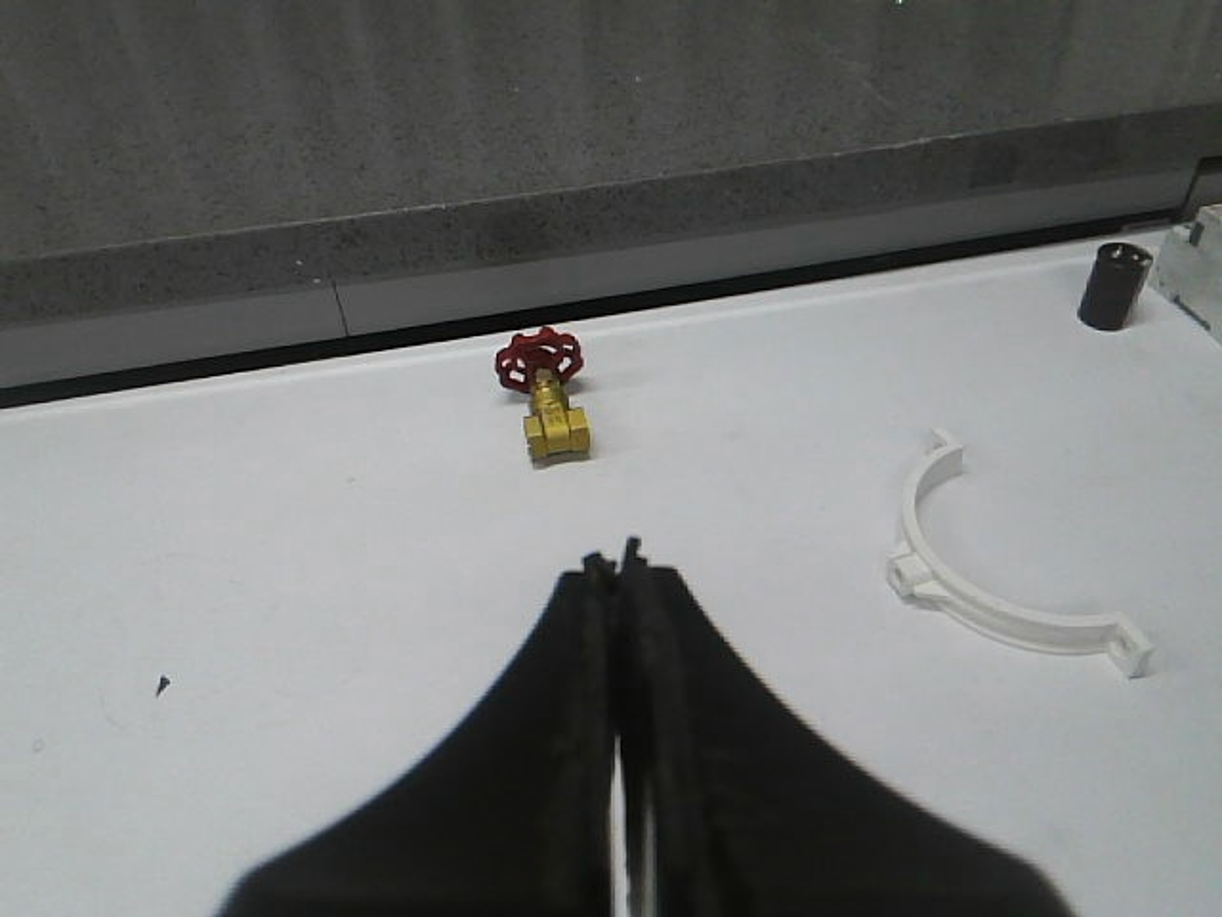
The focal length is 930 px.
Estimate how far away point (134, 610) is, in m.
0.45
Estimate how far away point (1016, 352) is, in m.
0.58
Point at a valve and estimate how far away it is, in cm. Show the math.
Position in the image: (537, 363)
Opposite edges: (534, 334), (553, 453)
Size in the image = sqrt((553 - 534)^2 + (453 - 334)^2) = 121 px
Real size ≈ 7.1 cm
Depth = focal length * real size / size in the image = 930 * 7.1 / 121 = 54.6 cm
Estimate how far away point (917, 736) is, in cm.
38.6
